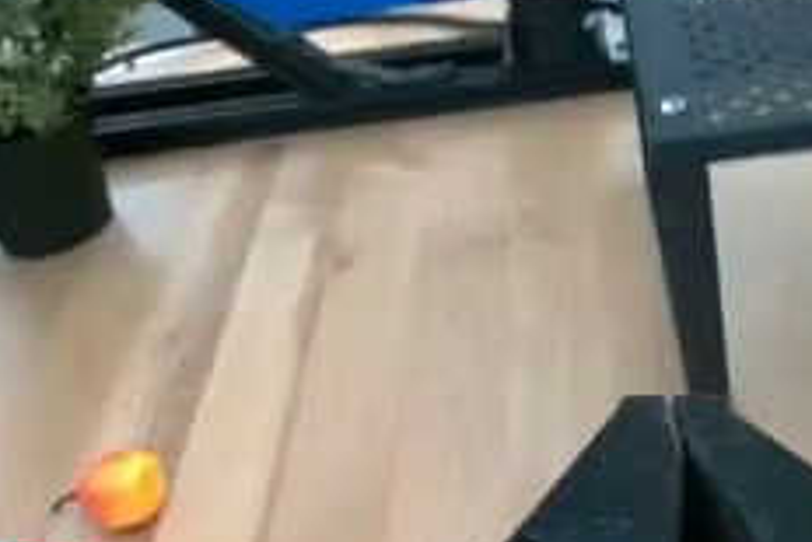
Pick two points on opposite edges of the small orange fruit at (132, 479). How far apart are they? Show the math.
Actual span ~ 3.4 cm
Endpoints: (94, 522), (156, 454)
Span in pixels = sqrt((156 - 94)**2 + (522 - 454)**2) = 92 px
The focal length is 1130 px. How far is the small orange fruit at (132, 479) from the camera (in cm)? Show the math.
Depth = focal length * actual span / span in pixels = 1130 * 3.4 / 92 = 41.8 cm
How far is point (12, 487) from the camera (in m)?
0.478
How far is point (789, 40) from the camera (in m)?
0.428
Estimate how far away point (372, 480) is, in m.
0.454
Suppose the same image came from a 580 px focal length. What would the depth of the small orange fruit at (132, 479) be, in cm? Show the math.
Depth = focal length * actual span / span in pixels = 580 * 3.4 / 92 = 21.4 cm
